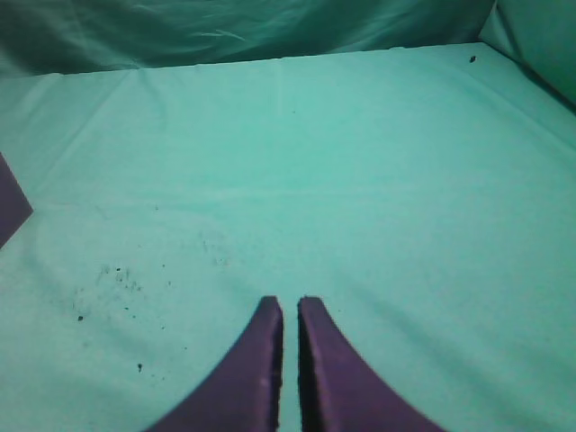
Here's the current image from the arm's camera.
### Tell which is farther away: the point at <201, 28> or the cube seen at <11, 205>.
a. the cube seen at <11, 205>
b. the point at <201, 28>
b

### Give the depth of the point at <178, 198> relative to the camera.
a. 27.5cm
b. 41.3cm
b

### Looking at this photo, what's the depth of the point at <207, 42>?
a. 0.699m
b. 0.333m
a

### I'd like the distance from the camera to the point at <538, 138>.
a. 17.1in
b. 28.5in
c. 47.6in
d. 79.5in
a

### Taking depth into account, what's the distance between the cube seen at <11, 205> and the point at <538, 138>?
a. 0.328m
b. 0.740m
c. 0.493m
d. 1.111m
c

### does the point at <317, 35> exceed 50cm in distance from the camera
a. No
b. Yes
b

